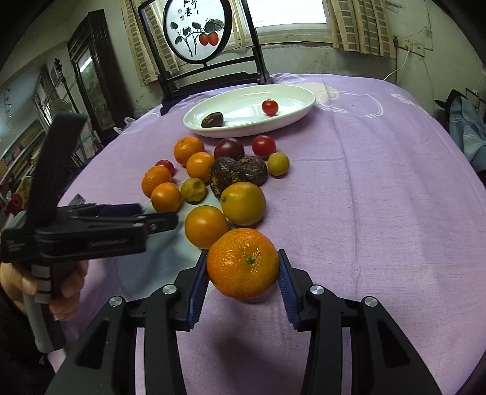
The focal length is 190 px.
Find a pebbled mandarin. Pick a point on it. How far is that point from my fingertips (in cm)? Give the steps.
Where the fingertips would meet: at (245, 258), depth ≈ 12.9 cm
Pebbled mandarin: at (243, 273), depth ≈ 9.3 cm
Ahead = object depth − fingertip depth = 9.3 − 12.9 = -3.6 cm
Right of the fingertips ≈ -0.2 cm
Down from the fingertips ≈ -0.2 cm
Straight-line distance = √(ahead² + right² + down²) = √((-3.6)² + (-0.2)² + (-0.2)²) = 3.6 cm
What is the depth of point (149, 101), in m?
1.276
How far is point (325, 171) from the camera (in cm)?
19.5
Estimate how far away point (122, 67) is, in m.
1.018
